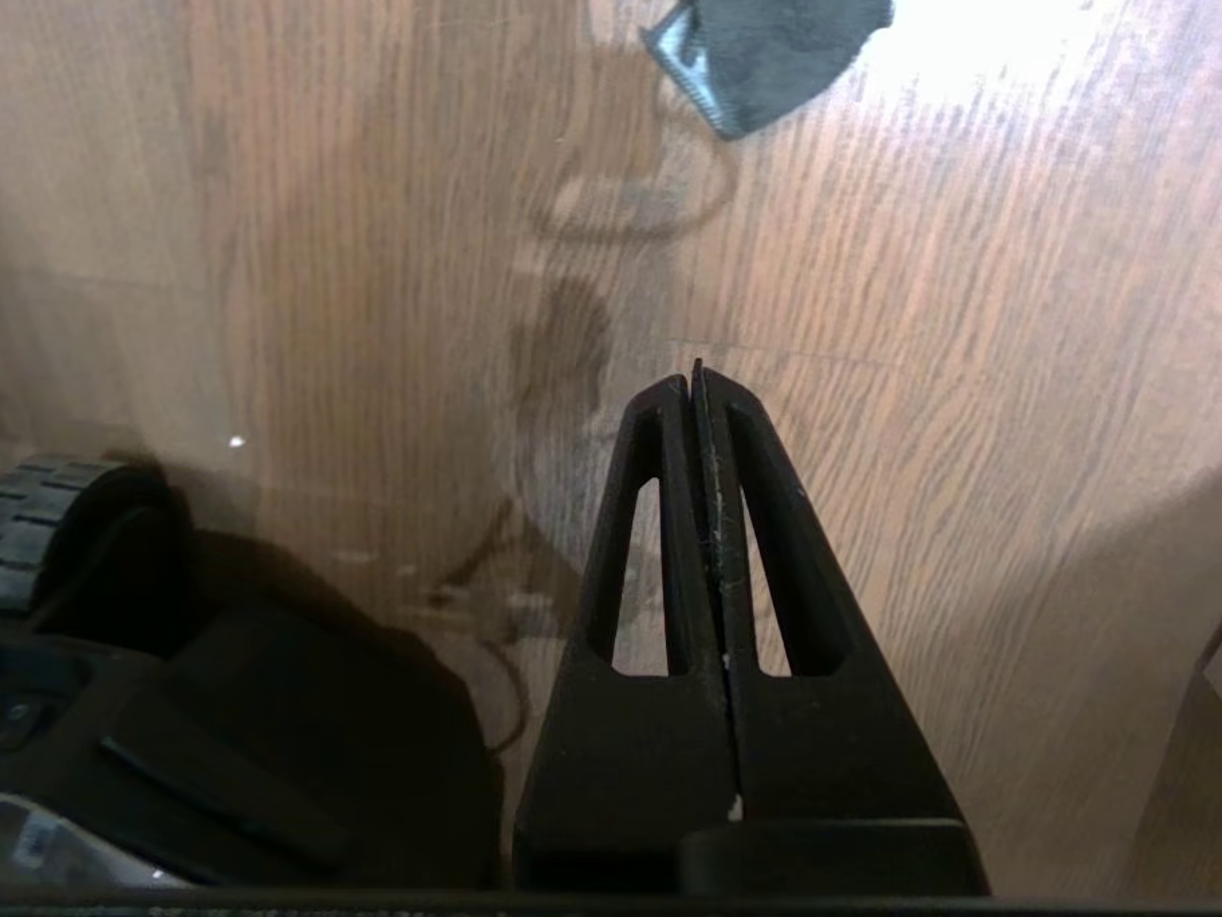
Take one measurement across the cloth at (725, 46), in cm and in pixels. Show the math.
Real size: about 9.6 cm
Endpoints: (646, 46), (863, 46)
Size in pixels = 863 - 646 = 217 px
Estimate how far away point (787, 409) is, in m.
0.481
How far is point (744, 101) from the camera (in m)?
0.385
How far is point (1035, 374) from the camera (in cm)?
46.0
